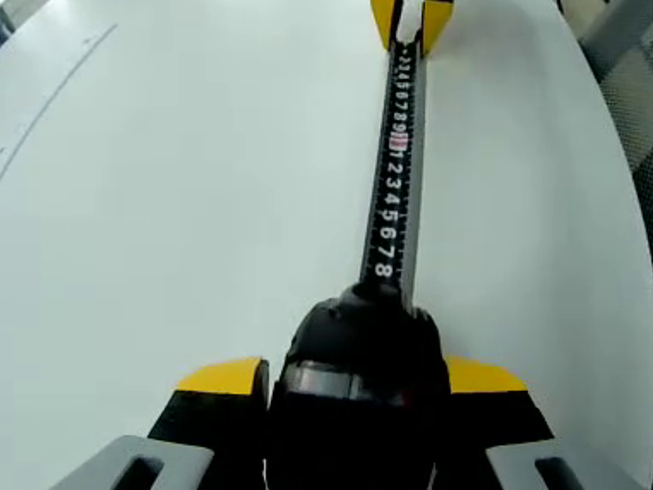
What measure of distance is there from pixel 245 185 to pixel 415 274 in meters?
0.115

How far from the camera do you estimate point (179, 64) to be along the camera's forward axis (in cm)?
29.7

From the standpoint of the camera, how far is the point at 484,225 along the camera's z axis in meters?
0.186

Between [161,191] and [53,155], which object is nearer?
[161,191]

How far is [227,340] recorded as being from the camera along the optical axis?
0.586ft

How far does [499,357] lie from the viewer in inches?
6.13

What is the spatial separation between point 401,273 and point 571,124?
171mm

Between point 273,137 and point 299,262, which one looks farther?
point 273,137

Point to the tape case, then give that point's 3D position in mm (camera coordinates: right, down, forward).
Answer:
[343, 456], at (3, 51, 76)

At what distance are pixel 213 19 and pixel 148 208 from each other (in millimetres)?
245

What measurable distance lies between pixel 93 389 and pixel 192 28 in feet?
1.175

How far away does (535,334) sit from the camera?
0.156 meters

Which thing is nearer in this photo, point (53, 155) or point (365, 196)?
point (365, 196)

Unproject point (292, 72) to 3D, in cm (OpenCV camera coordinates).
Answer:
(-2.9, -13.4, 26.3)

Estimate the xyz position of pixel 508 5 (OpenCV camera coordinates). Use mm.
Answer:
(186, -245, 281)

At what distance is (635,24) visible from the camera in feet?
0.603

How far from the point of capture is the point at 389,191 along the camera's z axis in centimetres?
19.7

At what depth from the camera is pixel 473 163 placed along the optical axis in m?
0.203
